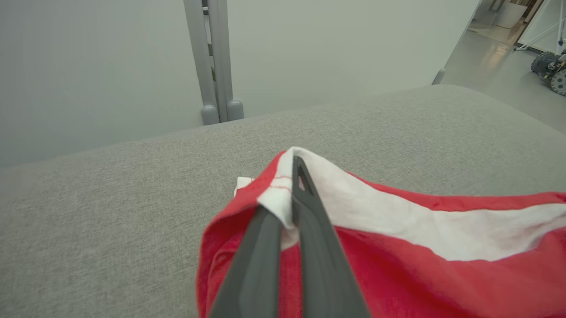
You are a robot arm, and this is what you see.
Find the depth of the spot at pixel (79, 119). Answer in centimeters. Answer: 42.3
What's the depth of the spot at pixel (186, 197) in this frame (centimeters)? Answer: 17.9
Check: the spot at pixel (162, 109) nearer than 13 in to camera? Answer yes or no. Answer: No
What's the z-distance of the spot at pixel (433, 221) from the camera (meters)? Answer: 0.158
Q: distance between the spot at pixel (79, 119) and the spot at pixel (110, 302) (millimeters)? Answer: 464
